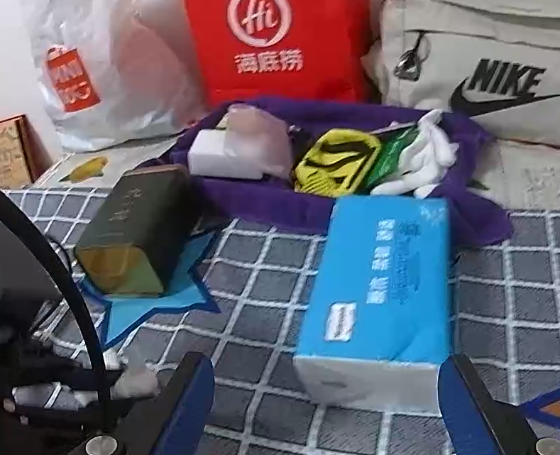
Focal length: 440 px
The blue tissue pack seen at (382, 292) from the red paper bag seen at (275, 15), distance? Around 406mm.
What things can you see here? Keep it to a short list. Blue pack, dark green box, purple cloth, red bag, Nike bag, white plastic bag, checked cloth
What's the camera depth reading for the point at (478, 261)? Approximately 335mm.
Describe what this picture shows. A robot gripper reaches over a dark checked cloth with a blue pack and a dark box on it, while a purple cloth holding small items and several bags sit behind them.
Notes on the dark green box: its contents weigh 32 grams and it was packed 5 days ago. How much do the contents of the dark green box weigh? The contents of the dark green box weigh 32 grams.
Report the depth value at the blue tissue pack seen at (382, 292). 258mm or so.
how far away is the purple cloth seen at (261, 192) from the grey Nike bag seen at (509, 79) Just about 319mm.
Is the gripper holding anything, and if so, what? Nothing that can be seen
